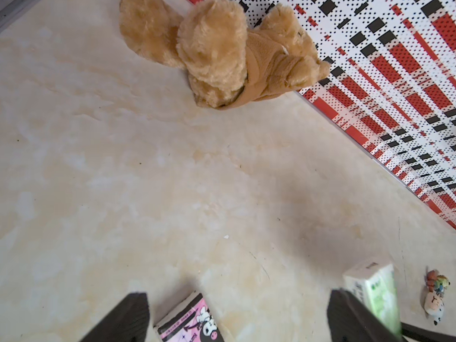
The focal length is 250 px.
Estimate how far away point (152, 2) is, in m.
0.27
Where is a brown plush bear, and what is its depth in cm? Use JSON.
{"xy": [168, 40], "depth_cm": 29.0}
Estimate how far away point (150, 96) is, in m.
0.34
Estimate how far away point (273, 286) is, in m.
0.35
